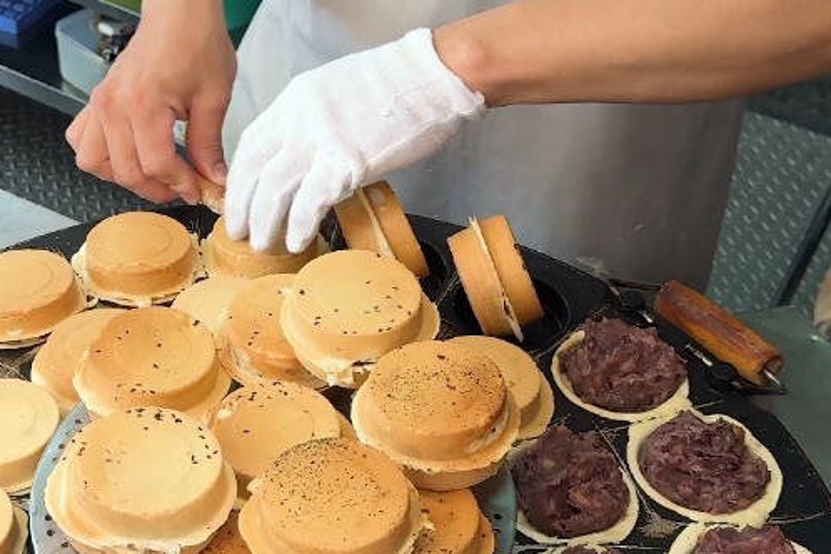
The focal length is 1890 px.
How much distance separates the camera from the white glove, in mm? approximately 964mm
